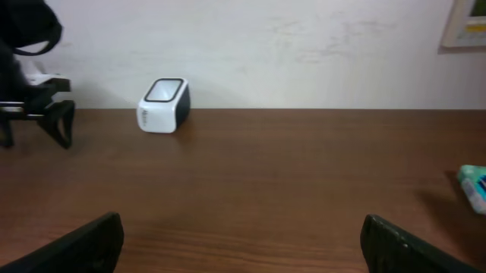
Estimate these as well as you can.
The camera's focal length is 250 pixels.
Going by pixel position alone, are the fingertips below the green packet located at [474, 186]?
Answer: Yes.
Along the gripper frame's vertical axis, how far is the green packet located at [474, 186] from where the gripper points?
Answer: The gripper's vertical error to the green packet located at [474, 186], expressed in its own frame, is 11.7 centimeters down.
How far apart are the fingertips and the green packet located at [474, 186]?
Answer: Measured from the fingertips, the green packet located at [474, 186] is 36.9 centimeters away.
